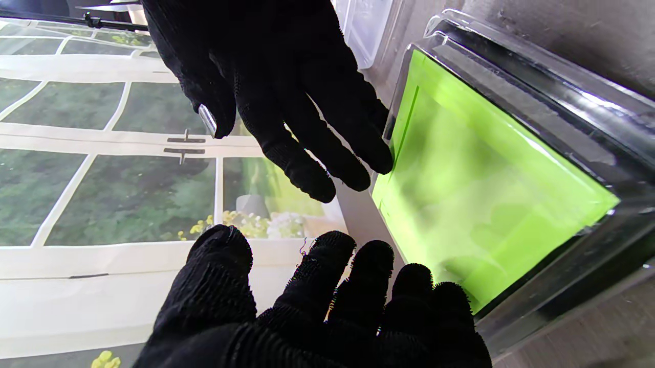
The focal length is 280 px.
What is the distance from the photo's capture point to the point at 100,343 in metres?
0.272

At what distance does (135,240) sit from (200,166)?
0.585 ft

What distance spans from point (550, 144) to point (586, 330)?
98 mm

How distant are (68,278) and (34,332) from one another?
0.058 metres

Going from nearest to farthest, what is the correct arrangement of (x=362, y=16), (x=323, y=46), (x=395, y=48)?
(x=323, y=46) → (x=395, y=48) → (x=362, y=16)

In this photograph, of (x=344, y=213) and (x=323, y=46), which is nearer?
(x=323, y=46)

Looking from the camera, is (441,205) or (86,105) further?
(86,105)

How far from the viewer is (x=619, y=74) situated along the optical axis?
0.373 ft

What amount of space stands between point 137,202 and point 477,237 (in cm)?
43.7

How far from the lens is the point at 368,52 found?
31.9 cm

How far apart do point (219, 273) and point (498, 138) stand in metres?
0.119

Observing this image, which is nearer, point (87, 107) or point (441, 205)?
point (441, 205)

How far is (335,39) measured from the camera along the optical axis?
18.0 centimetres

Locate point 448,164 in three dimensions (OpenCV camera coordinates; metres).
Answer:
(0.068, -0.017, 0.149)

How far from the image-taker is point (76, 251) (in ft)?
1.088

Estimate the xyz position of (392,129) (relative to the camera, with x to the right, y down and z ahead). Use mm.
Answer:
(50, -46, 194)

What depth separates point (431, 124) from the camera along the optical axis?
156 mm

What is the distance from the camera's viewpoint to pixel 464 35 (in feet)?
0.503

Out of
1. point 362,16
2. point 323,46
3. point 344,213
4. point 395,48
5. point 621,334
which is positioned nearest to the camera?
point 621,334

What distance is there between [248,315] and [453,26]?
18.3 cm

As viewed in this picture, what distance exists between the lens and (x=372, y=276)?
0.128 meters

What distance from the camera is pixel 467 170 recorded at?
0.137m

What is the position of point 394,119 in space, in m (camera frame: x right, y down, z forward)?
(0.051, -0.052, 0.190)
